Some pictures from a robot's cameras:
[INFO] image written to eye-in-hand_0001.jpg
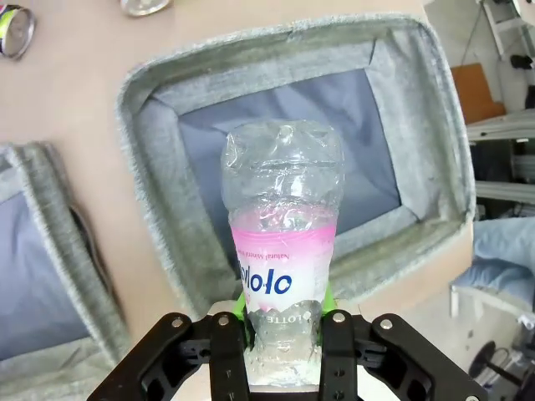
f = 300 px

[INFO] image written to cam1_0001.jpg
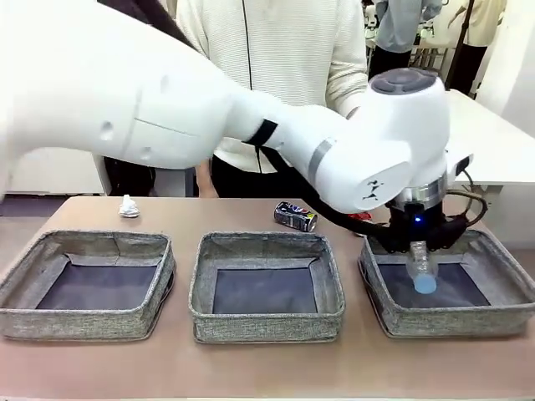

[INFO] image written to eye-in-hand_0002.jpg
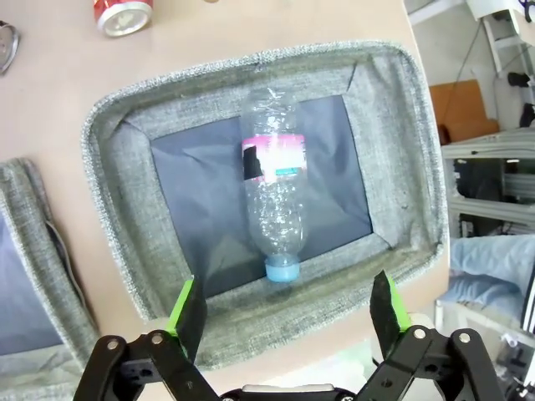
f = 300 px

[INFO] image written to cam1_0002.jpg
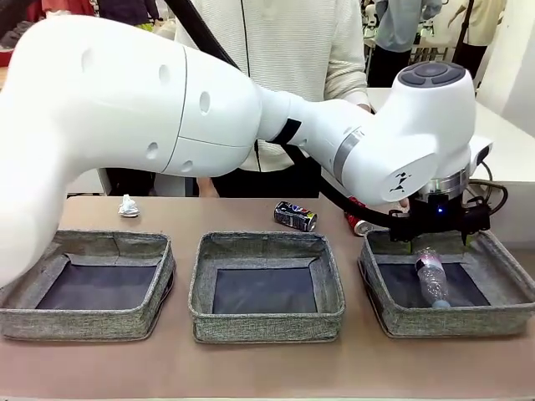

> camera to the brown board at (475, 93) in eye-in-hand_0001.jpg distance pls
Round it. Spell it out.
one hundred forty-four centimetres
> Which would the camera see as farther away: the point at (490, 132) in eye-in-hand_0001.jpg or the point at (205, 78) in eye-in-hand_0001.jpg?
the point at (490, 132) in eye-in-hand_0001.jpg
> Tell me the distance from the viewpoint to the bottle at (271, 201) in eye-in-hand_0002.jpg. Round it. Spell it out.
twenty-six centimetres
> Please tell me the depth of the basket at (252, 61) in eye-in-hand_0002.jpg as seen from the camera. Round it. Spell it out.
nineteen centimetres
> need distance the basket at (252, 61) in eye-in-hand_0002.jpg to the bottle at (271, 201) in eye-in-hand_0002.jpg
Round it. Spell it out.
twelve centimetres
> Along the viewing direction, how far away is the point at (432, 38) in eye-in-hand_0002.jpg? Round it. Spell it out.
one hundred thirty-eight centimetres
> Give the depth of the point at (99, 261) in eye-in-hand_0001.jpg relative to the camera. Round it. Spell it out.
twenty-five centimetres
